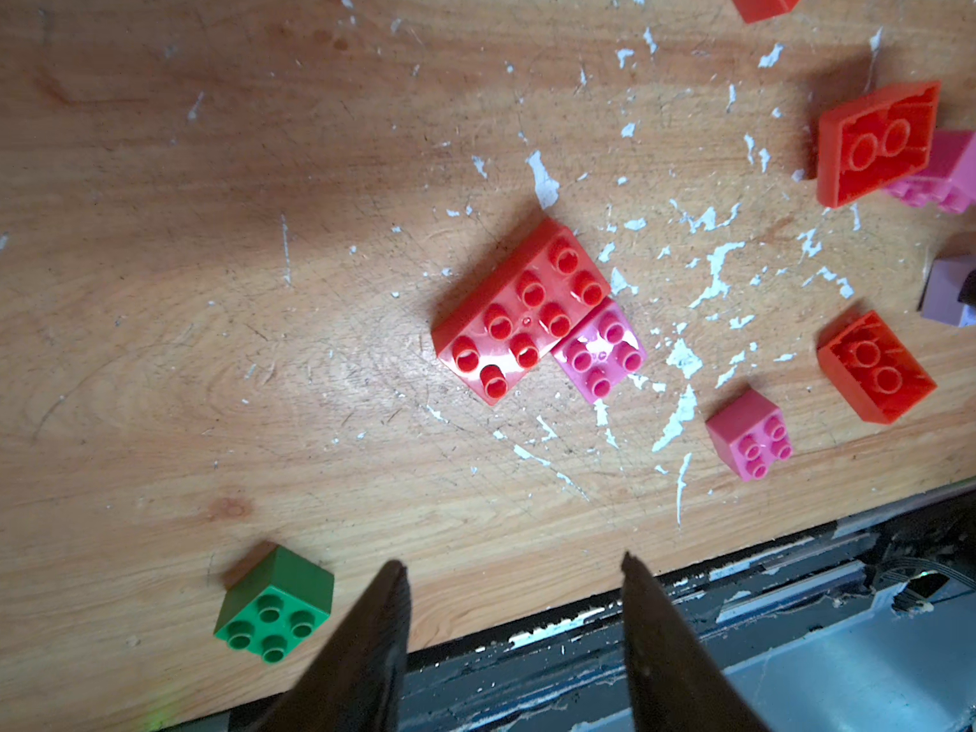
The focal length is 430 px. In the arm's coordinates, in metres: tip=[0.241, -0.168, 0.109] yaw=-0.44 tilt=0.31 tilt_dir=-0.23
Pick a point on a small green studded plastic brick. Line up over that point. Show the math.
Small green studded plastic brick: at (273, 604)
Spot straight below the gripper: (439, 377)
Error right in the picture ≈ -0.075 m
Error up in the picture ≈ -0.074 m
Picture right, in the arm's axes = (cos(yaw), sin(yaw)) = (cos(-0.44), sin(-0.44)) = (0.905, -0.426)
Picture up, in the arm's axes = (-sin(yaw), cos(yaw)) = (0.426, 0.905)
Move = error right * picture right + error up * picture up = -0.075 * (0.905, -0.426) + (-0.074) * (0.426, 0.905) = (-0.099, -0.035) m
Target = tip + move = (0.241, -0.168) + (-0.099, -0.035) = (0.142, -0.203) m
Distance to move = sqrt((-0.099)^2 + (-0.035)^2) = 0.105 m
Lined up already (within 0.02 m)? 0.105 >= 0.02, so no
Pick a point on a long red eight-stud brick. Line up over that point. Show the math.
Long red eight-stud brick: at (510, 312)
Spot straight below the gripper: (439, 377)
Error right in the picture ≈ 0.024 m
Error up in the picture ≈ 0.030 m
Picture right, in the arm's axes = (cos(yaw), sin(yaw)) = (cos(-0.44), sin(-0.44)) = (0.905, -0.426)
Picture up, in the arm's axes = (-sin(yaw), cos(yaw)) = (0.426, 0.905)
Move = error right * picture right + error up * picture up = 0.024 * (0.905, -0.426) + 0.030 * (0.426, 0.905) = (0.035, 0.017) m
Target = tip + move = (0.241, -0.168) + (0.035, 0.017) = (0.276, -0.151) m
Distance to move = sqrt(0.035^2 + 0.017^2) = 0.039 m
Lined up already (within 0.02 m)? 0.039 >= 0.02, so no
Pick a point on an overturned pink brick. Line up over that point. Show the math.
Overturned pink brick: at (956, 173)
Spot straight below the gripper: (439, 377)
Error right in the picture ≈ 0.209 m
Error up in the picture ≈ 0.071 m
Picture right, in the arm's axes = (cos(yaw), sin(yaw)) = (cos(-0.44), sin(-0.44)) = (0.905, -0.426)
Picture up, in the arm's axes = (-sin(yaw), cos(yaw)) = (0.426, 0.905)
Move = error right * picture right + error up * picture up = 0.209 * (0.905, -0.426) + 0.071 * (0.426, 0.905) = (0.219, -0.025) m
Target = tip + move = (0.241, -0.168) + (0.219, -0.025) = (0.460, -0.193) m
Distance to move = sqrt(0.219^2 + (-0.025)^2) = 0.220 m
Lined up already (within 0.02 m)? 0.220 >= 0.02, so no
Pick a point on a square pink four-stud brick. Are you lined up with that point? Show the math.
Square pink four-stud brick: at (602, 351)
Spot straight below the gripper: (439, 377)
Error right in the picture ≈ 0.062 m
Error up in the picture ≈ 0.011 m
Picture right, in the arm's axes = (cos(yaw), sin(yaw)) = (cos(-0.44), sin(-0.44)) = (0.905, -0.426)
Picture up, in the arm's axes = (-sin(yaw), cos(yaw)) = (0.426, 0.905)
Move = error right * picture right + error up * picture up = 0.062 * (0.905, -0.426) + 0.011 * (0.426, 0.905) = (0.061, -0.016) m
Target = tip + move = (0.241, -0.168) + (0.061, -0.016) = (0.302, -0.184) m
Distance to move = sqrt(0.061^2 + (-0.016)^2) = 0.063 m
Lined up (within 0.02 m)? 0.063 >= 0.02, so no
